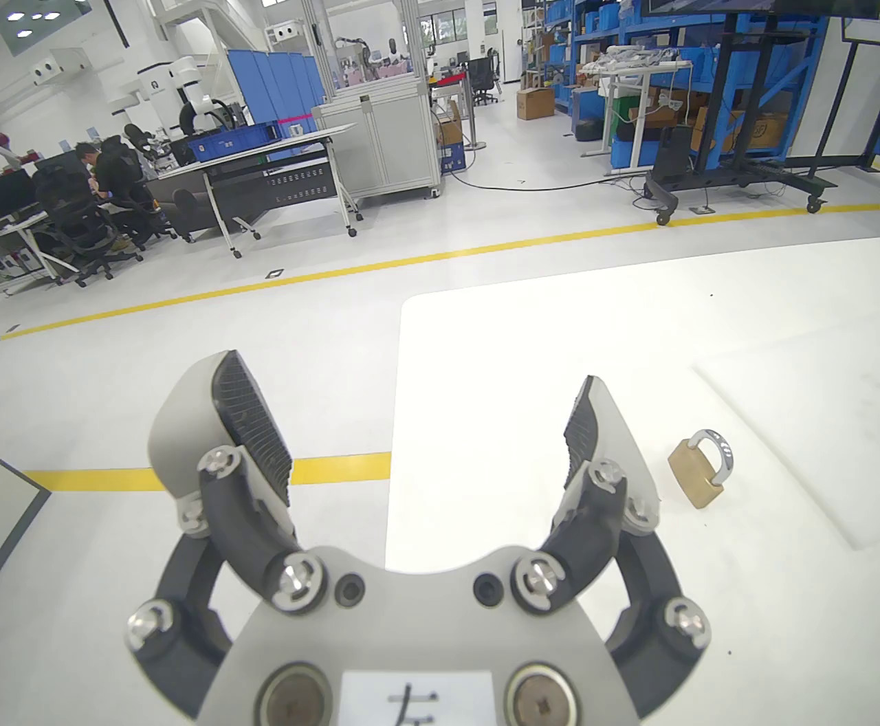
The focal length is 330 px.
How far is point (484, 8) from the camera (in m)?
5.928
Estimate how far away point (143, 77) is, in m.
2.946
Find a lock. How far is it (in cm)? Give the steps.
Position in the image: (701, 469)
Edges: (687, 438), (721, 492)
Span in pixels = √((721 − 687)² + (492 − 438)²) = 64 px
True span ≈ 4.4 cm
Distance from the camera = focal length × true span ÷ span in pixels = 330 × 4.4 ÷ 64 = 22.7 cm
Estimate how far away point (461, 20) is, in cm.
600.1
